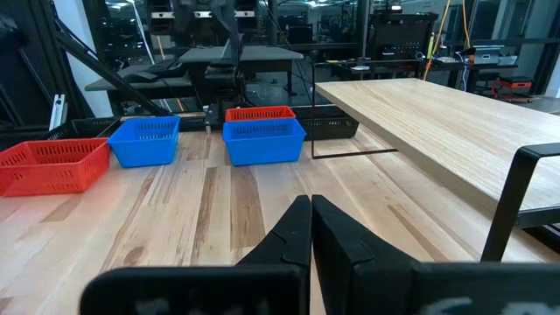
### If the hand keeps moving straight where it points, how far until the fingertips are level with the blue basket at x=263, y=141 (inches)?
Close to 16.1 in.

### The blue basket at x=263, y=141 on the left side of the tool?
yes

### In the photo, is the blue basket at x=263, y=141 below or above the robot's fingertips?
The blue basket at x=263, y=141 appears above the robot's fingertips in the photo.

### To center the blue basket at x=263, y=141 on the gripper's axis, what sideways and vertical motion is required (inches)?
Move 2.0 in to the left and 3.9 in down.

